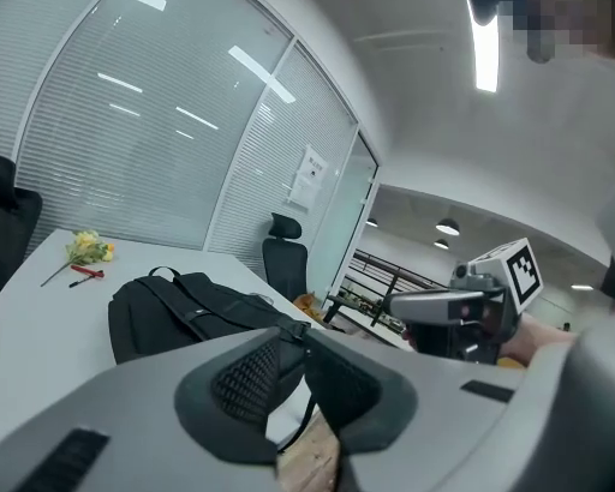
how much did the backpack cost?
can't tell from the photo
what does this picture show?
a gripper's view of a white table in an office, with a black backpack and some yellow flowers on it.
I'm trying to figure out if the point at (308, 117) or the backpack near (180, 309) is closer to the camera. Which?
the backpack near (180, 309)
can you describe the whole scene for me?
it's an office-like space with a white table holding a black backpack, a small bunch of yellow flowers and a couple of pen-like items. behind it are glass partitions with blinds and some black chairs. on the right, a hand is near another gripper-like device with a black and white marker on it.
I want to know how far the point at (353, 226) is from the camera. (Unit: cm)
257 centimetres
